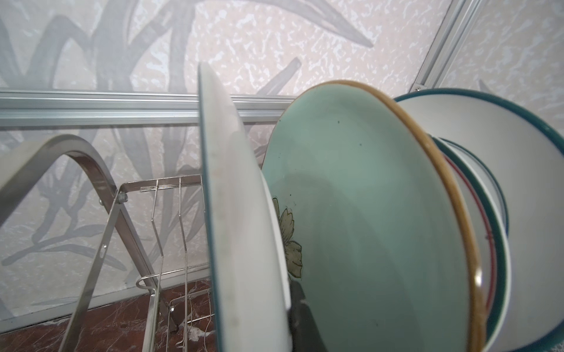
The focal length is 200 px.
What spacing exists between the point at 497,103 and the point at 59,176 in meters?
0.485

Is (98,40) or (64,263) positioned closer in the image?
(98,40)

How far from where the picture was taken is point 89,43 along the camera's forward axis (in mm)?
222

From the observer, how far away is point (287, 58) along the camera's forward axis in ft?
0.995

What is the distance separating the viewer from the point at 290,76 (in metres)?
0.320

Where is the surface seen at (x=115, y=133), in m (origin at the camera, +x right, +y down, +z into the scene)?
(-0.227, -0.059, 0.281)

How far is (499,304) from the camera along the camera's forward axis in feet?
0.313

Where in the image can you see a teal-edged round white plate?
(237, 213)

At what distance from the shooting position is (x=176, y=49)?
0.827 feet

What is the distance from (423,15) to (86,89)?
51.2cm

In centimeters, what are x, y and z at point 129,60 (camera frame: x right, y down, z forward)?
(-17.9, -13.4, 24.2)

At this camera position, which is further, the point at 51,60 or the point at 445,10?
the point at 445,10

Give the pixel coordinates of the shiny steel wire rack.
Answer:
[76,145]

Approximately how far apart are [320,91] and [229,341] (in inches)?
4.94

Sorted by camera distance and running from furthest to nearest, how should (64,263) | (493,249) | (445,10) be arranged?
(64,263)
(445,10)
(493,249)

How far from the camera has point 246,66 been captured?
29.0cm

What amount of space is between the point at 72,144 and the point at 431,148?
217 mm

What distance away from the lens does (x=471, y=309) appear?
0.197ft

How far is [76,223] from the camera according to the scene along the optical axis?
33.7 centimetres
